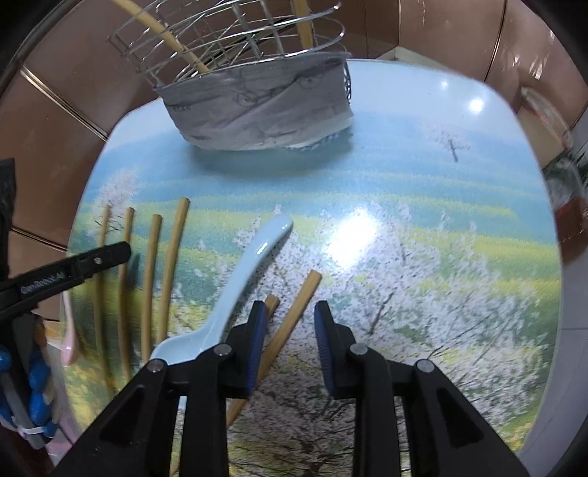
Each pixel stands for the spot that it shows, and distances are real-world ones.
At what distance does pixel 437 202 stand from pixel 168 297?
0.691ft

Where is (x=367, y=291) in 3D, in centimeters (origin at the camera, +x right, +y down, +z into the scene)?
(4.5, 2.7, 12.7)

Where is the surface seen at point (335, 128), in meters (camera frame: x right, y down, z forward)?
(0.031, -0.083, 0.139)

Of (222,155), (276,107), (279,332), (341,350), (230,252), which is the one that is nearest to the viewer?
(341,350)

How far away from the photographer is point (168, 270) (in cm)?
15.9

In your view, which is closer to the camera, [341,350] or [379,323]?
[341,350]

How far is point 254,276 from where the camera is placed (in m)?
0.145

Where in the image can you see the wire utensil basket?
[235, 40]

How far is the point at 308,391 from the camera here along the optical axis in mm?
120

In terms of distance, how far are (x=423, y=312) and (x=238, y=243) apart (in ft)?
0.427

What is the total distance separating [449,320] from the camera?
109mm

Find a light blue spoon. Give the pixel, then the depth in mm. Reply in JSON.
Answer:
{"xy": [254, 264], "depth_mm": 140}

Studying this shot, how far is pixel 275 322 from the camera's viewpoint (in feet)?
0.444

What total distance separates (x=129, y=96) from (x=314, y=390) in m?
0.489

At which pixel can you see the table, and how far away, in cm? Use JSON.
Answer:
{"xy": [441, 184], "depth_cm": 13.1}

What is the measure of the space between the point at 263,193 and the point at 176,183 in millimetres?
91

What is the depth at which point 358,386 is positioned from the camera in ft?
0.202

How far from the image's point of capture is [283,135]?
0.442 ft

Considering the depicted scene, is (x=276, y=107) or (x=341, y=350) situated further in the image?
(x=276, y=107)

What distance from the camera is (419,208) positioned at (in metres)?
0.131
